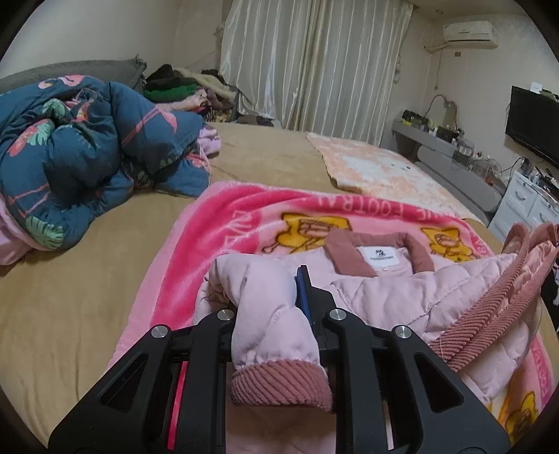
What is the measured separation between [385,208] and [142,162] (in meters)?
0.68

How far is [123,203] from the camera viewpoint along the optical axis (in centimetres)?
46.7

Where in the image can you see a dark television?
(535,126)

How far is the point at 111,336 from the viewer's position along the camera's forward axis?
203mm

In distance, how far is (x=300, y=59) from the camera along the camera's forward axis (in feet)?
6.20

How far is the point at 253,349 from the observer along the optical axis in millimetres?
65

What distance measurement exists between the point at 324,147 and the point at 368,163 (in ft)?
0.86

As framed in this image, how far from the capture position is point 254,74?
2064mm

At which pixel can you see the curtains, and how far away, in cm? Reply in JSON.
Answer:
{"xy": [314, 59], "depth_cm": 188.3}

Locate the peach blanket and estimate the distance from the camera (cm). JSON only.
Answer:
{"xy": [377, 168], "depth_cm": 97.5}

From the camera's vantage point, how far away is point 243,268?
97mm

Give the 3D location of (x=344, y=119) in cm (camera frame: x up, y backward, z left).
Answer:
(127.0, -237.2, -80.6)

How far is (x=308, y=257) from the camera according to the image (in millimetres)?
342

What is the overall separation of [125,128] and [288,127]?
2.19 metres

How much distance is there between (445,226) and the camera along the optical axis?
0.52 metres

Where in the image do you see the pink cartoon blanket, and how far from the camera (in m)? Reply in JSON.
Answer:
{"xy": [217, 224], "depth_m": 0.419}

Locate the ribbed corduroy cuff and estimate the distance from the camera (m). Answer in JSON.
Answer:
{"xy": [280, 384], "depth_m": 0.049}

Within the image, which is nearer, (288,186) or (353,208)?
(353,208)

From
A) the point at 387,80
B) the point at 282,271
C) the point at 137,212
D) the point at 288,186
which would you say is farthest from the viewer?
the point at 387,80

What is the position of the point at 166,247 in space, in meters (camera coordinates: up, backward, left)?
(-0.045, -0.345, 0.201)

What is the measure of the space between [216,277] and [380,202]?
0.54 metres

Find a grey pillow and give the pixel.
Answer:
(77, 70)

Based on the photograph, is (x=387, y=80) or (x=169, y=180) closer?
(x=169, y=180)
